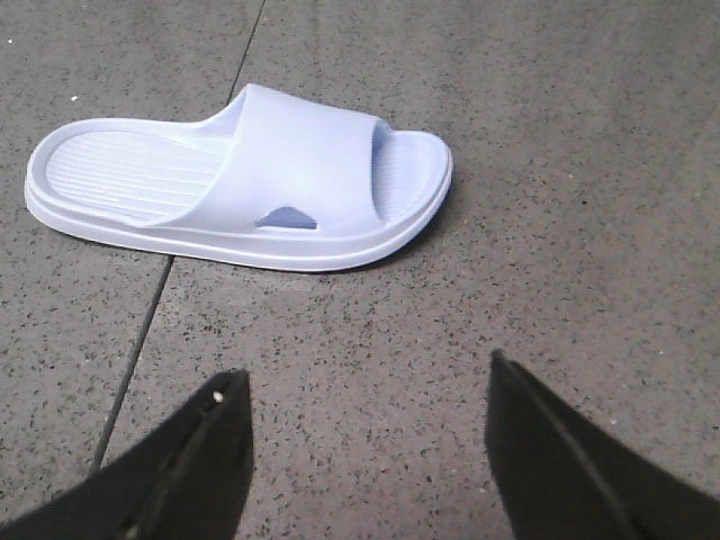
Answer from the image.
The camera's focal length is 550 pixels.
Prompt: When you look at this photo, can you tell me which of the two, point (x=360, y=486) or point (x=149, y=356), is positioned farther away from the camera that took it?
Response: Point (x=149, y=356).

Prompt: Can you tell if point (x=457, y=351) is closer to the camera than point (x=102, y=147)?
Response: Yes.

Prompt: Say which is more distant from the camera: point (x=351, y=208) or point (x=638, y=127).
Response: Point (x=638, y=127).

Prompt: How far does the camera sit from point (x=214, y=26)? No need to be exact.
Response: Approximately 47 cm.

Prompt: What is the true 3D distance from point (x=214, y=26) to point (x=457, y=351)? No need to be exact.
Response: Approximately 36 cm.

